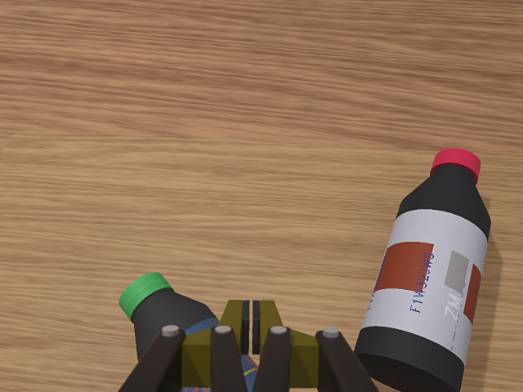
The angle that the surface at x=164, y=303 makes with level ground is 31°.
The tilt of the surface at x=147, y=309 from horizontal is 28°.
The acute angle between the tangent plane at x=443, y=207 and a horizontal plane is 11°.
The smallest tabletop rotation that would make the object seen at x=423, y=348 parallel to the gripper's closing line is 66°.
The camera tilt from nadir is 34°.
